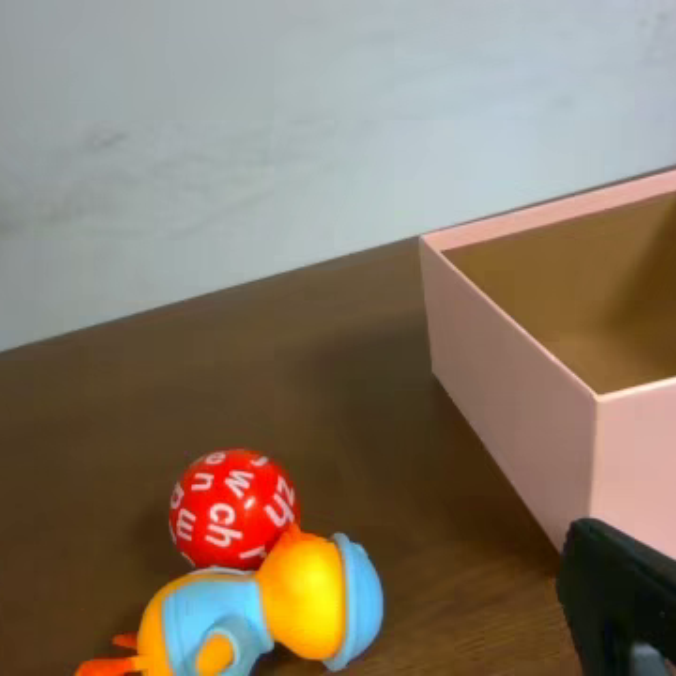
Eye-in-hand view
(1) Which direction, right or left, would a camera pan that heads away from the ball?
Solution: right
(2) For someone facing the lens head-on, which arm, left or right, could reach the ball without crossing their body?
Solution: right
